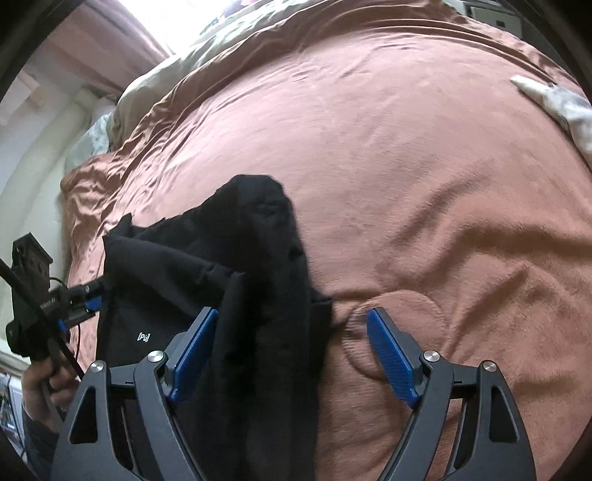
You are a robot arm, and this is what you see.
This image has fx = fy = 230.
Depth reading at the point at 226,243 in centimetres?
17.2
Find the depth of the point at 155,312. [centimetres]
17.8
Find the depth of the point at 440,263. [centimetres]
10.9
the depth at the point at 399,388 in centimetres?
7.0
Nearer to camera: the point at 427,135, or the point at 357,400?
point at 357,400
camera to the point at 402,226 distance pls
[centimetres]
12.9
